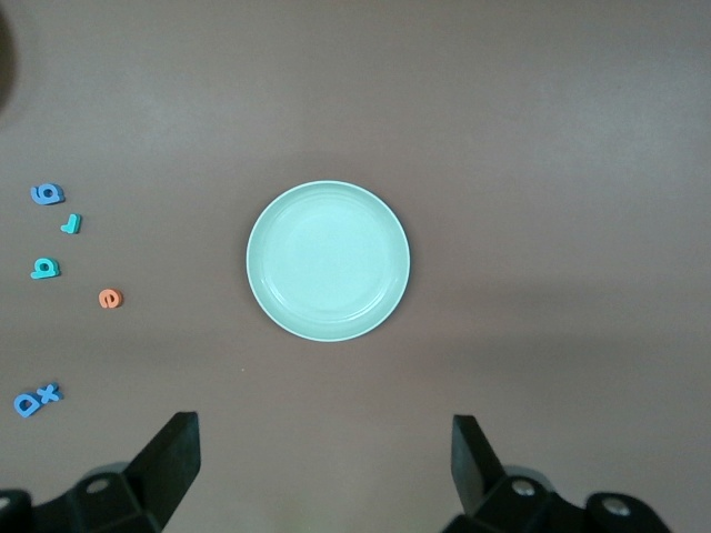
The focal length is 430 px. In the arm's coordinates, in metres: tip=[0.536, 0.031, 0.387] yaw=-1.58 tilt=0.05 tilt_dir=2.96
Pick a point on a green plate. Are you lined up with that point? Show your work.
Green plate: at (327, 249)
Where the gripper would land: (349, 266)
Error right in the image ≈ -0.027 m
Error up in the image ≈ 0.022 m
Image right, in the arm's axes = (cos(yaw), sin(yaw)) = (cos(-1.58), sin(-1.58)) = (-0.009, -1.000)
Image up, in the arm's axes = (-sin(yaw), cos(yaw)) = (1.000, -0.009)
Move = error right * image right + error up * image up = -0.027 * (-0.009, -1.000) + 0.022 * (1.000, -0.009) = (0.022, 0.027) m
Target = tip + move = (0.536, 0.031) + (0.022, 0.027) = (0.558, 0.058) m
Length of the move = sqrt(0.022^2 + 0.027^2) = 0.035 m
Lined up (within 0.02 m)? 0.035 >= 0.02, so no
